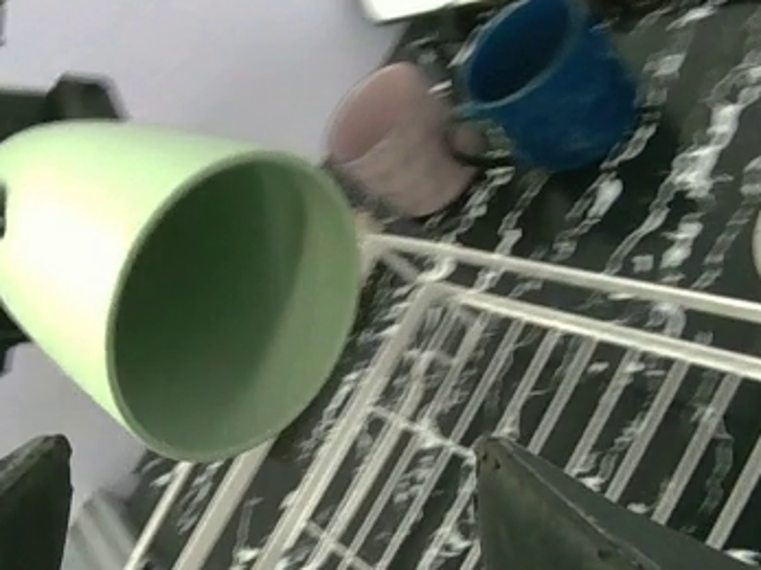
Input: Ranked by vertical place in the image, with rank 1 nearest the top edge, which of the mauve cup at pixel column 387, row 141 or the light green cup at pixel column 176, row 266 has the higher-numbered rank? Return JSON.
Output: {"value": "the light green cup"}
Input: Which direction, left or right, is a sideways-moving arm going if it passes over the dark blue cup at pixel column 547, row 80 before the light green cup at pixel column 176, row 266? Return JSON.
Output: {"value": "left"}
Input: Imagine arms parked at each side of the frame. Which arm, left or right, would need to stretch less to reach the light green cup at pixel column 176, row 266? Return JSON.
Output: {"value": "left"}
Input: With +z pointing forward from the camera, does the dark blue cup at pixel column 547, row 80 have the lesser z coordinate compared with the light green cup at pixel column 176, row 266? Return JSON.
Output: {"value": "no"}
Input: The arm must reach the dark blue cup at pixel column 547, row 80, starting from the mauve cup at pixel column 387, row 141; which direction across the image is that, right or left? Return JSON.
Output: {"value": "right"}
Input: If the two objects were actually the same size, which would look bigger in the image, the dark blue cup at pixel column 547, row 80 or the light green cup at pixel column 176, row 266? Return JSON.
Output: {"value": "the light green cup"}
